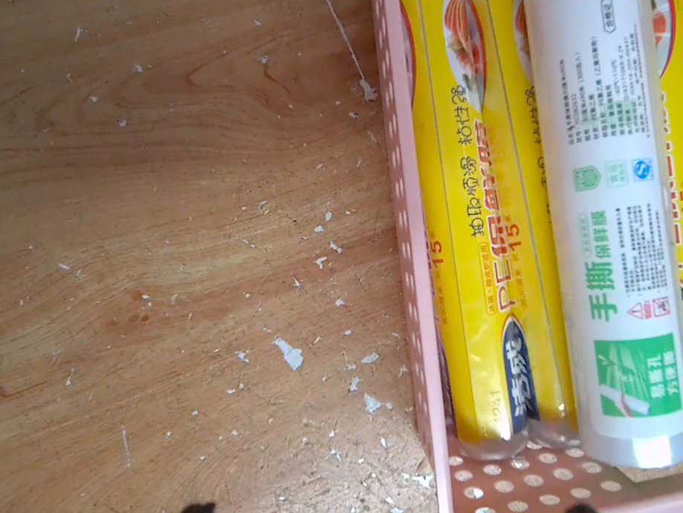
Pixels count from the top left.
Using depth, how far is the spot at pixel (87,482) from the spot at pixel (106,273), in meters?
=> About 0.10 m
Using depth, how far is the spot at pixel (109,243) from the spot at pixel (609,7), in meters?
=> About 0.26 m
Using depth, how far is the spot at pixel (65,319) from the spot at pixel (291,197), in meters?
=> About 0.13 m
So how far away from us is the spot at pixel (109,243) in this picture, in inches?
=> About 11 in
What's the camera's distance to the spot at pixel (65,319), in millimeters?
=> About 267 mm
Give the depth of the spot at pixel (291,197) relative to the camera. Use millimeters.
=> About 274 mm
